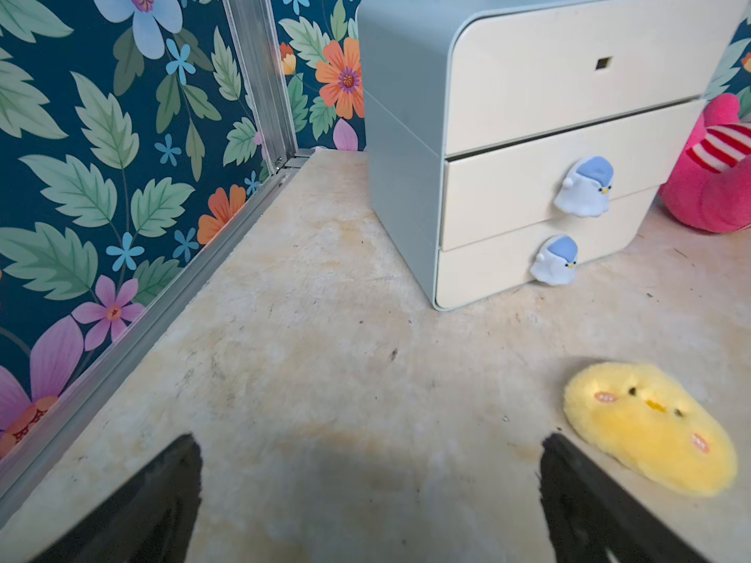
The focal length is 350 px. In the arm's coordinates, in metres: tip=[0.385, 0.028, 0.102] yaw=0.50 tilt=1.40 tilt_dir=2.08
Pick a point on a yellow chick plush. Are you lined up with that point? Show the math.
Yellow chick plush: at (650, 426)
Going straight down, the gripper lands at: (393, 559)
Offset right in the picture ≈ 0.118 m
Offset up in the picture ≈ 0.036 m
Picture right, in the arm's axes = (cos(yaw), sin(yaw)) = (cos(0.50), sin(0.50)) = (0.878, 0.479)
Picture up, in the arm's axes = (-sin(yaw), cos(yaw)) = (-0.479, 0.878)
Move = offset right · picture right + offset up · picture up = 0.118 · (0.878, 0.479) + 0.036 · (-0.479, 0.878) = (0.086, 0.088) m
New position = tip + move = (0.385, 0.028) + (0.086, 0.088) = (0.471, 0.116) m
Length of the move = √(0.086² + 0.088²) = 0.123 m
Lined up (within 0.02 m)? 0.123 ≥ 0.02, so no
